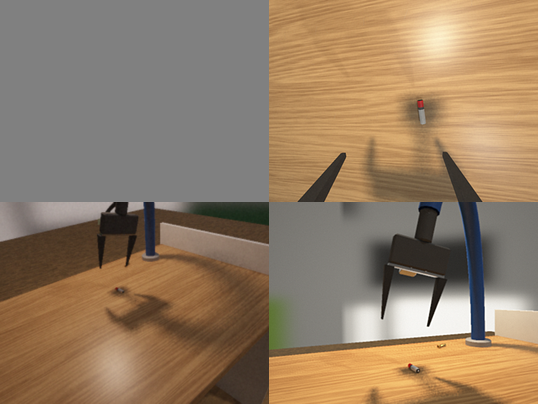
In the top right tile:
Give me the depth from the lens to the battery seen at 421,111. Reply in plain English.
23.8 cm.
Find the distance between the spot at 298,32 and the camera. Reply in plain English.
It's 25.9 cm away.
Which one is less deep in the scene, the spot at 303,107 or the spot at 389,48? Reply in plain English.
The spot at 389,48.
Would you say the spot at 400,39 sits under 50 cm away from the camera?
yes
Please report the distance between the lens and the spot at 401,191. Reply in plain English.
Looks like 30.4 cm.
